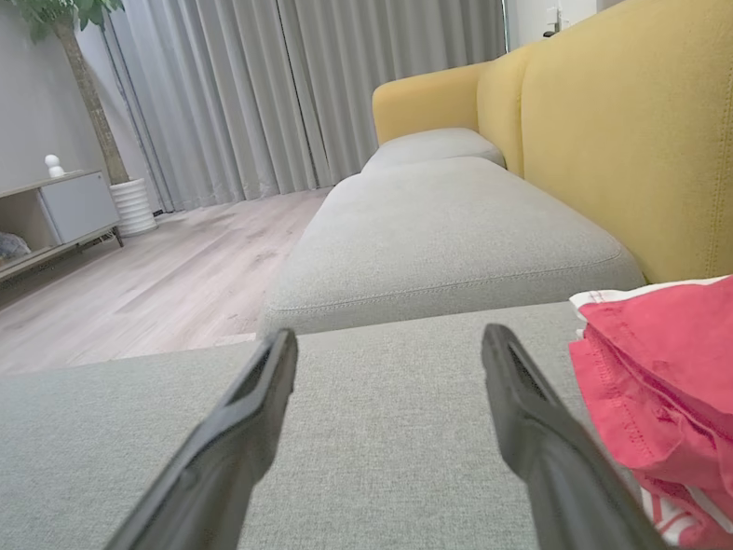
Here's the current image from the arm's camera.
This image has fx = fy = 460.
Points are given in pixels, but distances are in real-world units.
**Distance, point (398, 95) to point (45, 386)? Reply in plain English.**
As the crow flies, point (398, 95) to point (45, 386) is 264.8 cm.

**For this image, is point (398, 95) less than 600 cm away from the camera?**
yes

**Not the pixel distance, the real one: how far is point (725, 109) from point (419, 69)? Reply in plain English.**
The distance of point (725, 109) from point (419, 69) is about 326.0 cm.

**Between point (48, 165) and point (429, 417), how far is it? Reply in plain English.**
Going straight from point (429, 417) to point (48, 165) covers 319.6 cm.

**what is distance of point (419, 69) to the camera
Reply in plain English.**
Point (419, 69) lies at roughly 345.4 cm from the camera.

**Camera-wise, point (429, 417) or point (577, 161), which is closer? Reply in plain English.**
Of the two, point (429, 417) and point (577, 161), the one nearest the camera is point (429, 417).

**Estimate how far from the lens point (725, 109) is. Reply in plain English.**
In this image, the depth of point (725, 109) is roughly 47.7 cm.

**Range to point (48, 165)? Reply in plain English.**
Looking through the camera, point (48, 165) is about 275.5 cm away.

